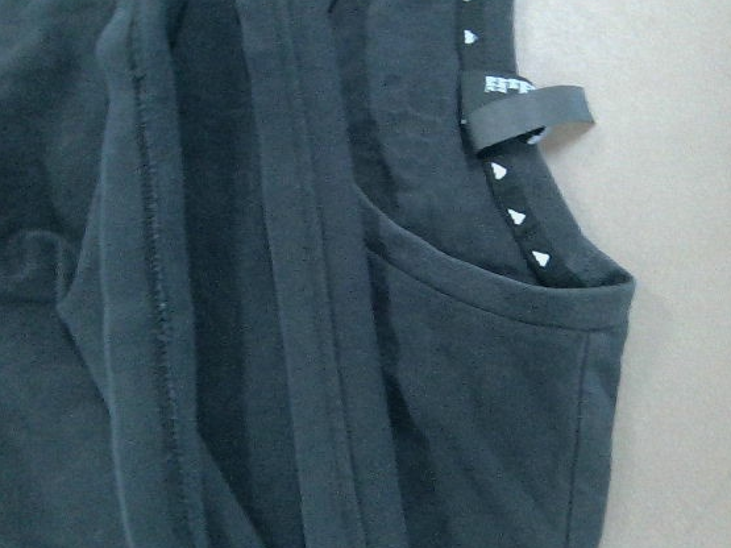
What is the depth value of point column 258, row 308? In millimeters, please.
approx. 237 millimeters
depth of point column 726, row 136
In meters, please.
approx. 0.239 meters
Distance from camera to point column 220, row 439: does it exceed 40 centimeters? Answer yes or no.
no
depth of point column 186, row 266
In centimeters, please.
approx. 23.8 centimeters
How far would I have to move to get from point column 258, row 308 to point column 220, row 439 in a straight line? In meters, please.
approx. 0.051 meters
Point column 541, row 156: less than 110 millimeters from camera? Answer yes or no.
no
